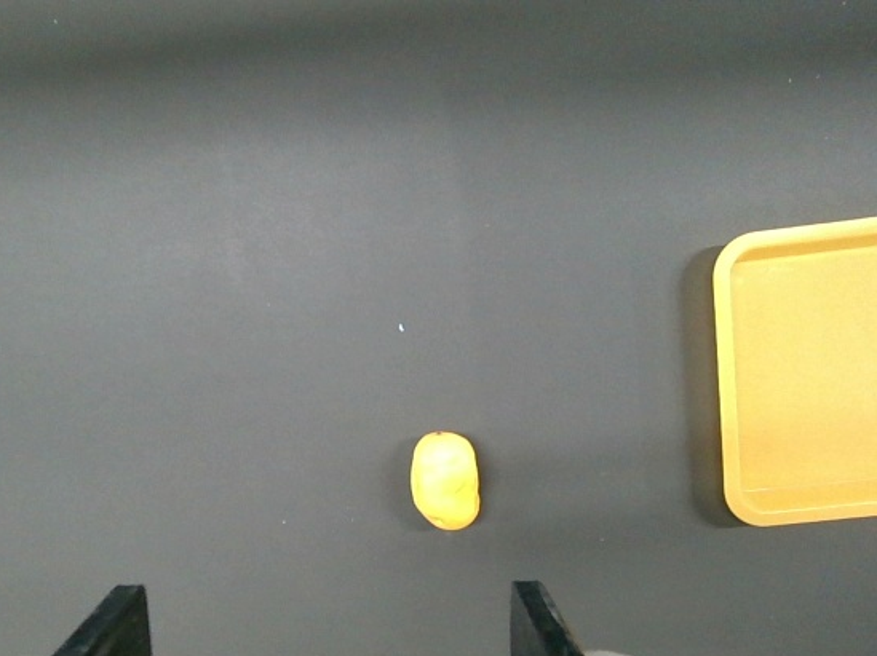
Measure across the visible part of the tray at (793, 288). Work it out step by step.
True size: about 26.4 cm
Opposite edges: (795, 229), (795, 522)
Size in pixels = 522 - 229 = 293 px
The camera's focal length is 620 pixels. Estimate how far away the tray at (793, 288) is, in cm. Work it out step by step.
Distance from the camera = focal length * true size / size in pixels = 620 * 26.4 / 293 = 55.9 cm
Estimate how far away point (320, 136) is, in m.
0.564
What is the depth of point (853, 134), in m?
0.542
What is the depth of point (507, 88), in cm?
55.1
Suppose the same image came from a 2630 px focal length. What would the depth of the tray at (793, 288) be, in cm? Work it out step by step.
Distance from the camera = focal length * true size / size in pixels = 2630 * 26.4 / 293 = 237.0 cm
